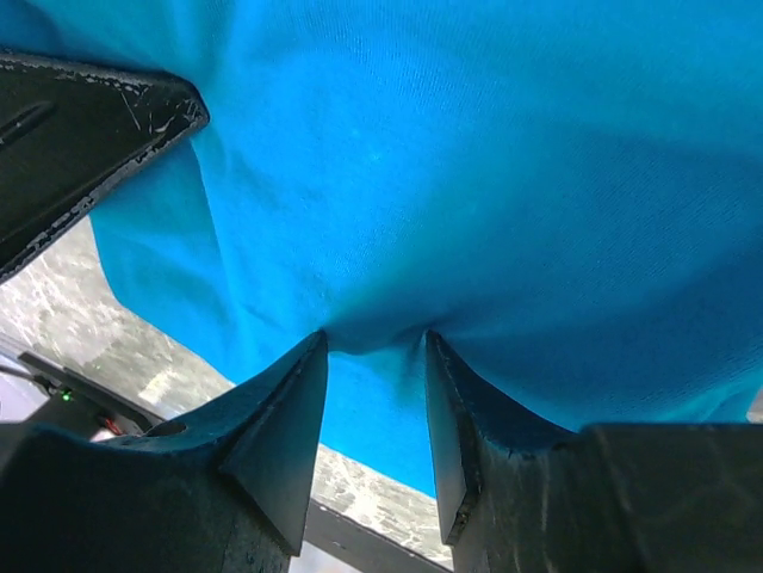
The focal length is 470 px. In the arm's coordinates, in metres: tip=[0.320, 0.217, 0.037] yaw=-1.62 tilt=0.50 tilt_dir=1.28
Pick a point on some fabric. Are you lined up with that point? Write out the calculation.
Fabric: at (526, 179)
Where the gripper would land: (388, 322)
Offset right in the picture: about 0.032 m
Offset up in the picture: about 0.058 m
Picture right, in the arm's axes = (cos(yaw), sin(yaw)) = (cos(-1.62), sin(-1.62)) = (-0.049, -0.999)
Picture up, in the arm's axes = (-sin(yaw), cos(yaw)) = (0.999, -0.049)
Move = offset right * picture right + offset up * picture up = 0.032 * (-0.049, -0.999) + 0.058 * (0.999, -0.049) = (0.056, -0.035) m
New position = tip + move = (0.320, 0.217) + (0.056, -0.035) = (0.376, 0.182) m
Length of the move = sqrt(0.056^2 + (-0.035)^2) = 0.066 m
Lined up (within 0.02 m)? 0.066 >= 0.02, so no
